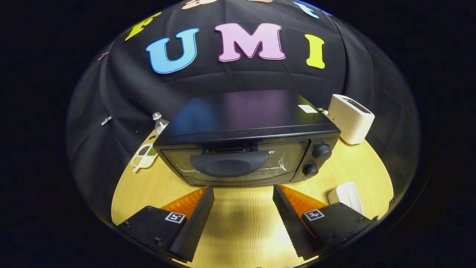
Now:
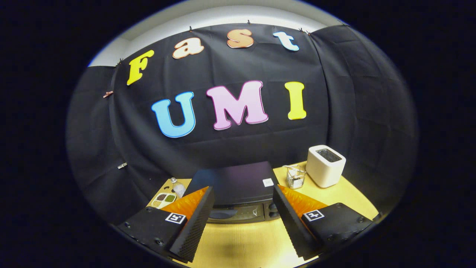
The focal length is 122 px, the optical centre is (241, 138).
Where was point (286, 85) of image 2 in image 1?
[306, 35]
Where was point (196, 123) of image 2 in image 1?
[196, 55]
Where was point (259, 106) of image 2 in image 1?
[275, 44]
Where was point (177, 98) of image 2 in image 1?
[178, 35]
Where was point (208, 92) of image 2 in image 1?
[217, 27]
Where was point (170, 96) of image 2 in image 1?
[171, 34]
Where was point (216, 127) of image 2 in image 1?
[222, 58]
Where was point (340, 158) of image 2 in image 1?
[368, 111]
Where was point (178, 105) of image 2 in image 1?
[178, 40]
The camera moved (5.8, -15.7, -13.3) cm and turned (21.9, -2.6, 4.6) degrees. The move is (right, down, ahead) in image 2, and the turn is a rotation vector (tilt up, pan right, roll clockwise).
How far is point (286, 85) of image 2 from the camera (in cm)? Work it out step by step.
Same point in image 1: (306, 35)
Lens distortion: too large to triangulate
Depth: about 74.7 cm
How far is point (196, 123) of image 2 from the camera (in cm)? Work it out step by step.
Same point in image 1: (196, 55)
Lens distortion: too large to triangulate
Depth: about 76.9 cm
